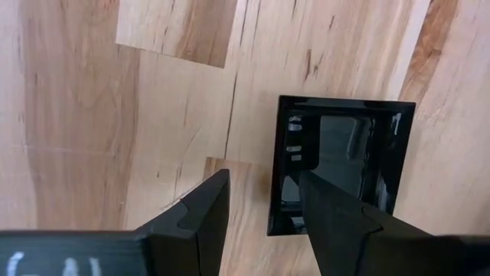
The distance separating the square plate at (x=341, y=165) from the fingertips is 3 cm.
